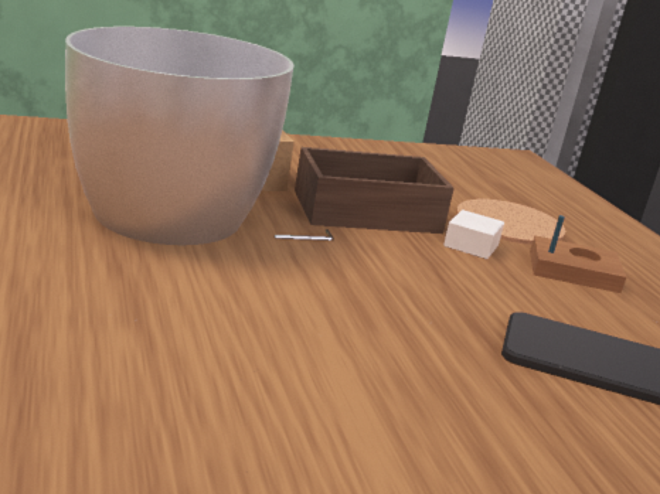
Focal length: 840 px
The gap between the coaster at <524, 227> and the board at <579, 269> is 0.6 inches.
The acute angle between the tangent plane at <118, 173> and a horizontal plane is 78 degrees.
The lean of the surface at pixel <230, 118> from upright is 2 degrees.
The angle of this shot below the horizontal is 23 degrees.
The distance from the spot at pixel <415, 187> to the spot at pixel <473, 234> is 2.6 inches.
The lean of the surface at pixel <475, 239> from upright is 0 degrees.
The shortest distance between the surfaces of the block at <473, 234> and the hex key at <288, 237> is 3.9 inches.
